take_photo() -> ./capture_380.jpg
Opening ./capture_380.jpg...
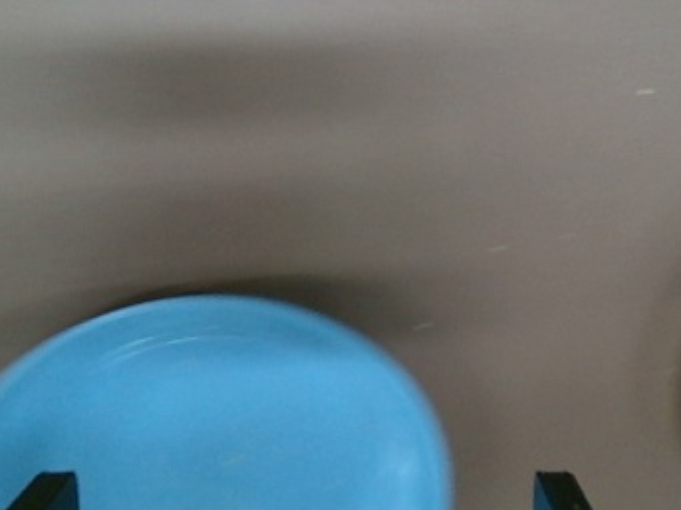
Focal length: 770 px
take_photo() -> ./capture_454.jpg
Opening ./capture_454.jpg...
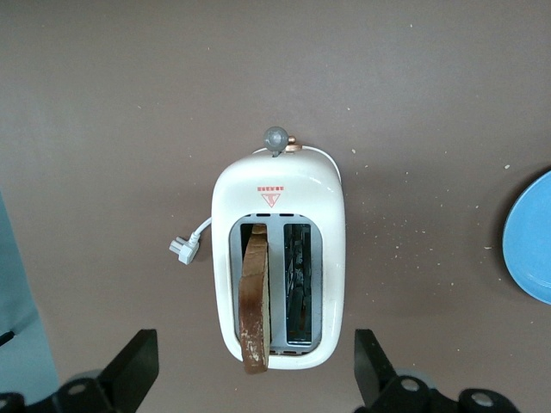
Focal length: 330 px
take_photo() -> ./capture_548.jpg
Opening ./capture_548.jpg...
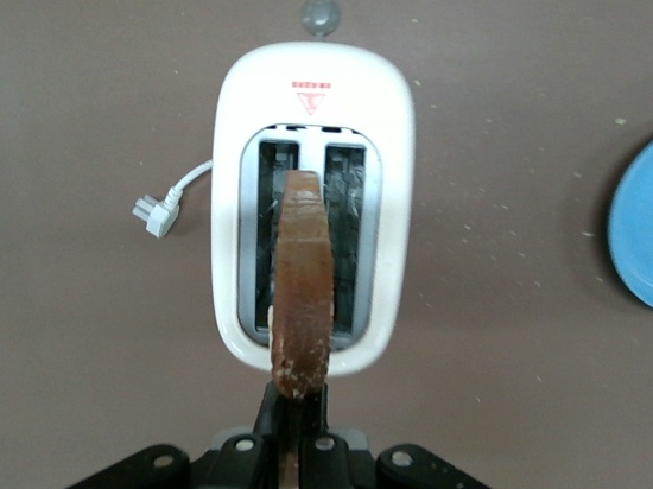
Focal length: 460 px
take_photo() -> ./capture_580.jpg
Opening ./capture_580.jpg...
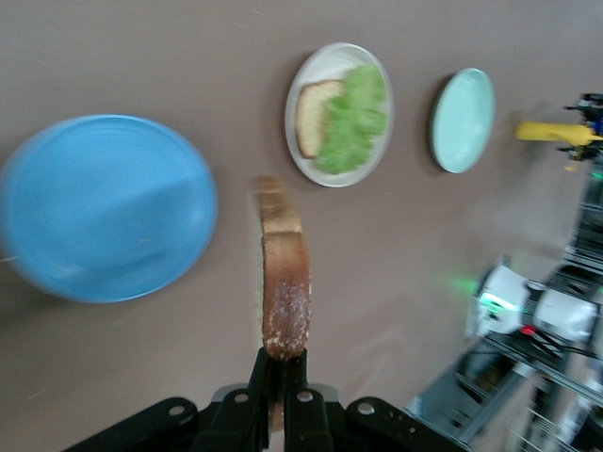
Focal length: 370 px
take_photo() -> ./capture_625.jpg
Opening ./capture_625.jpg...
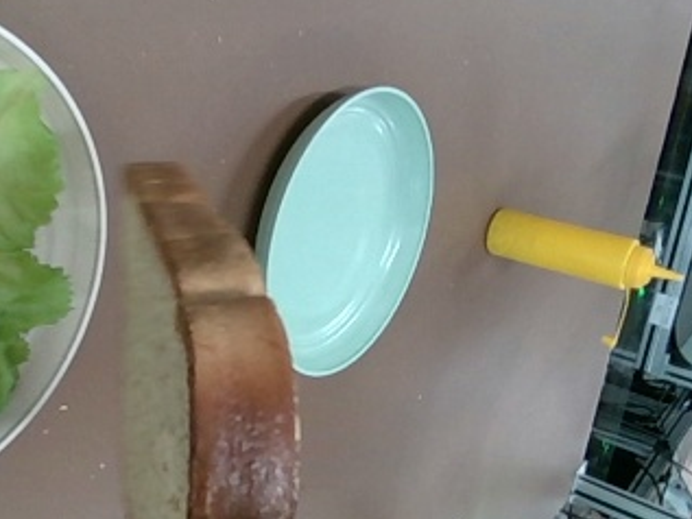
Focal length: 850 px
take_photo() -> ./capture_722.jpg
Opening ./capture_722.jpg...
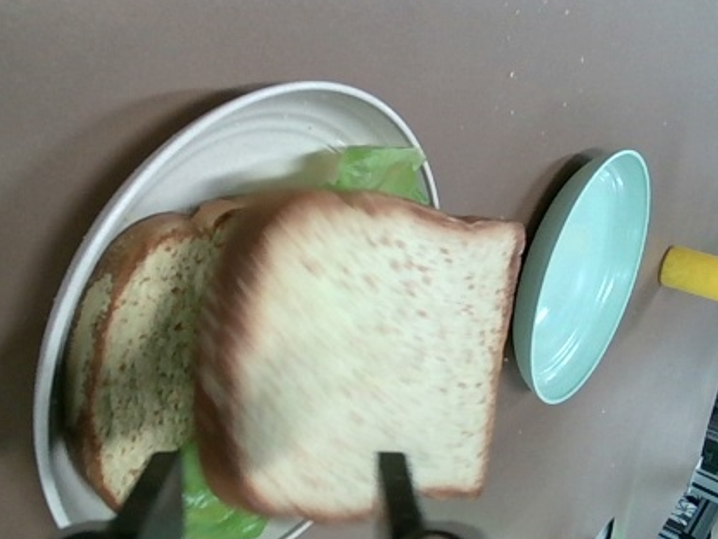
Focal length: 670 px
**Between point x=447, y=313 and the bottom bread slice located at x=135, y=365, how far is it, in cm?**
10.6

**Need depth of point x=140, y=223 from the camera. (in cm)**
21.2

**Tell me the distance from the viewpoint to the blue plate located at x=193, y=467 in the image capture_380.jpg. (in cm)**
33.1

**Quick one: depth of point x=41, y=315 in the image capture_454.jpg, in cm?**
56.5

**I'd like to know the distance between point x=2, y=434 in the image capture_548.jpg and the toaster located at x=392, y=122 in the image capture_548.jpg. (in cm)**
55.9

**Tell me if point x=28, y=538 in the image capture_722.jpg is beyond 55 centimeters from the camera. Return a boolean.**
false

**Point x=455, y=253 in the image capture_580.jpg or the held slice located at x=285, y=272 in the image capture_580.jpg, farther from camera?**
point x=455, y=253 in the image capture_580.jpg

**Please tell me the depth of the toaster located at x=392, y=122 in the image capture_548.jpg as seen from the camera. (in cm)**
27.8

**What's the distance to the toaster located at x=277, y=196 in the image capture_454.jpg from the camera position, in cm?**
30.2

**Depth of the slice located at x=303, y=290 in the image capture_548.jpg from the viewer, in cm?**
14.1

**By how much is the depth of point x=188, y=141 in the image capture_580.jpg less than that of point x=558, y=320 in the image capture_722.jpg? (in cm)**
12.6

